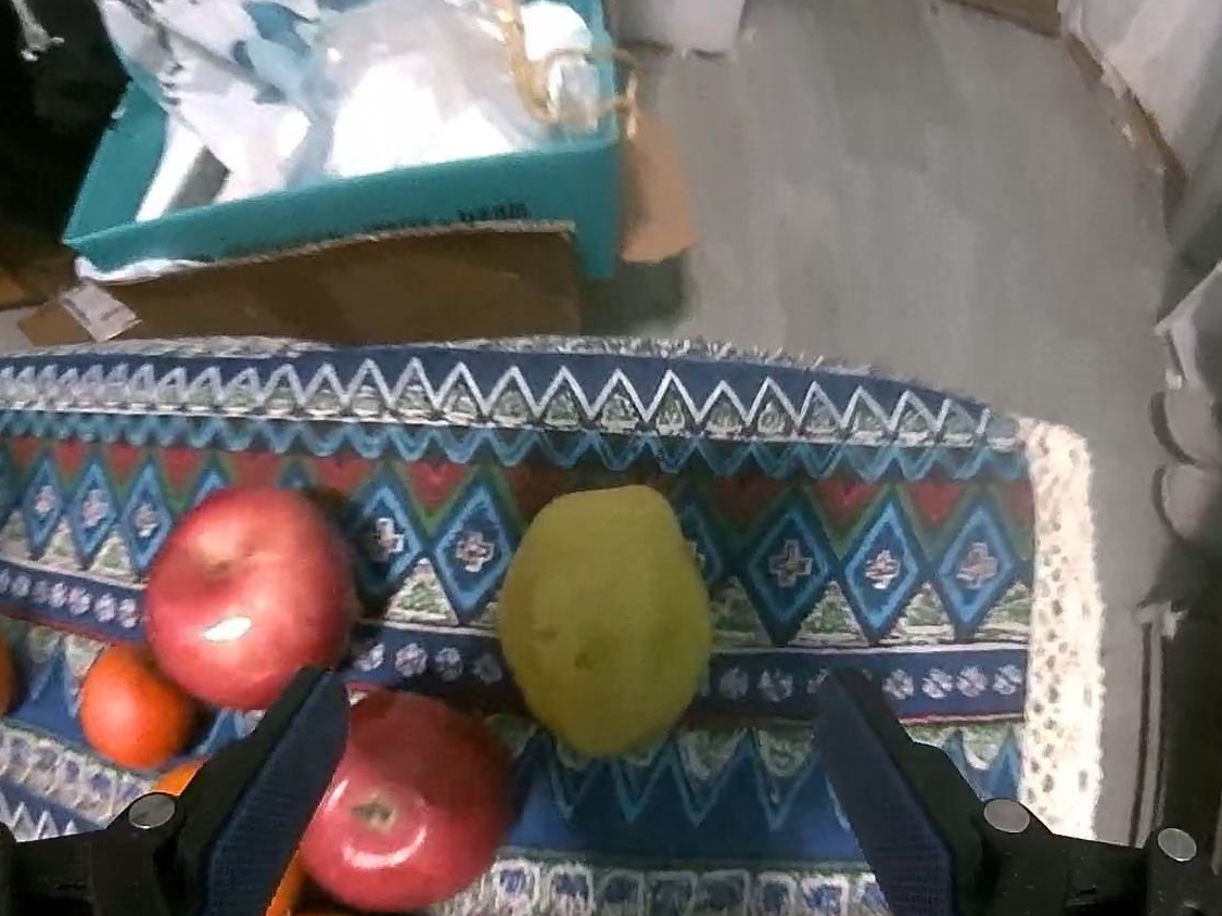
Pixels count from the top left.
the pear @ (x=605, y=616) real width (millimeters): 61
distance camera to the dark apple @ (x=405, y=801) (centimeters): 16.4
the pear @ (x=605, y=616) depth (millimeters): 173
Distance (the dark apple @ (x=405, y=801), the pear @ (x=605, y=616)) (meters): 0.075
